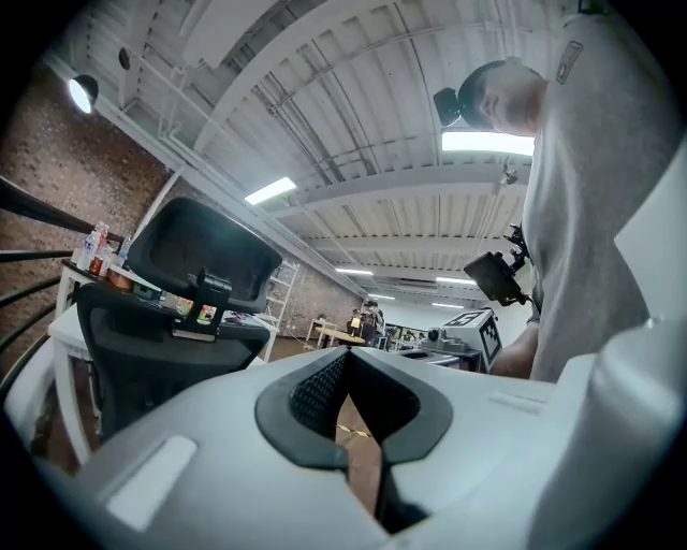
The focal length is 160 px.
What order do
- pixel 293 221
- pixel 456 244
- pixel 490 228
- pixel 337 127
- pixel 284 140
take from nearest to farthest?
pixel 337 127 → pixel 284 140 → pixel 490 228 → pixel 456 244 → pixel 293 221

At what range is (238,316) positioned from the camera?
1315mm

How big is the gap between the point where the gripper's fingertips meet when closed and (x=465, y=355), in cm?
14.6

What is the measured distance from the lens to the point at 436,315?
14.633 ft

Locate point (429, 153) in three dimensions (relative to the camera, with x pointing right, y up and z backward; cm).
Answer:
(98.1, 138.4, -150.0)

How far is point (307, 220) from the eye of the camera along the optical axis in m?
3.679

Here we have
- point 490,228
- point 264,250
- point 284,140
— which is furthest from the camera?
point 490,228

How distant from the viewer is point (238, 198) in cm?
278.3

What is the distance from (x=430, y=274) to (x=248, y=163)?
16.292ft

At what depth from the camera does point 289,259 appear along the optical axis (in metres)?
4.340

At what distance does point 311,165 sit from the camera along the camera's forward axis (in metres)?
2.149

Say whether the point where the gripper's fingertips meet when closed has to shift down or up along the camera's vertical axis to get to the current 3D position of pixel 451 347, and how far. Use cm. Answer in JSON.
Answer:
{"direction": "down", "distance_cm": 4.2}

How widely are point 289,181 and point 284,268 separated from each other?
2721 millimetres

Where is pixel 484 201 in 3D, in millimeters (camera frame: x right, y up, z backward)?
(1999, 1020, -1788)

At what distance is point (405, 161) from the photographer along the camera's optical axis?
172.0cm

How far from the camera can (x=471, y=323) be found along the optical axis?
0.176 m

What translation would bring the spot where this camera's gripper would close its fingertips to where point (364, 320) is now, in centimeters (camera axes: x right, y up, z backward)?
(38.5, -92.1, -307.8)

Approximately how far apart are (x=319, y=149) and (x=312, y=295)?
4.209 metres

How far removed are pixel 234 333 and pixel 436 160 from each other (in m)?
2.358

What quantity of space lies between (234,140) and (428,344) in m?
3.239

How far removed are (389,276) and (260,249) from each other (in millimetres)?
4836

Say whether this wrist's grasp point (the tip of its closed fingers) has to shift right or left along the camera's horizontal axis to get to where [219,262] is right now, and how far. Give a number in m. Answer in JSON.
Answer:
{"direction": "left", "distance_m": 0.263}

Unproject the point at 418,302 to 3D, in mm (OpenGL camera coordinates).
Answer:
(2259, -925, -4725)

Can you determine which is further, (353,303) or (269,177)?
(353,303)

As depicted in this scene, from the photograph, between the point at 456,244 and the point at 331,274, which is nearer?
the point at 456,244

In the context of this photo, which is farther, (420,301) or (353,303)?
(353,303)

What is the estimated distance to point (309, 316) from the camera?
5.181m
